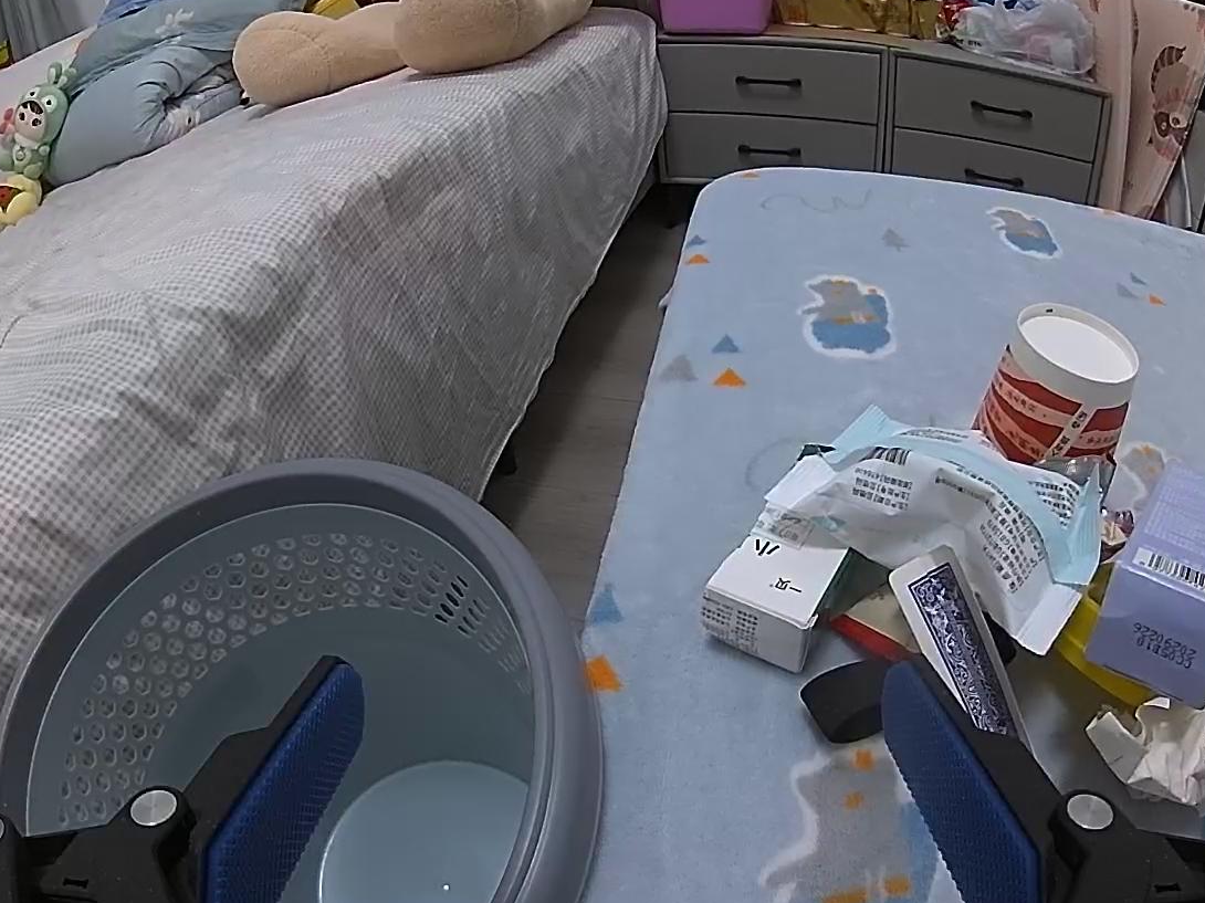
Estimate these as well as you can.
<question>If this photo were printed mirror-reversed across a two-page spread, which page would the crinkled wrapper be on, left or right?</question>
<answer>left</answer>
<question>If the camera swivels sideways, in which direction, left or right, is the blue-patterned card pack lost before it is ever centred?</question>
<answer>left</answer>
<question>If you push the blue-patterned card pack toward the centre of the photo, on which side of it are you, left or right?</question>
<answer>right</answer>
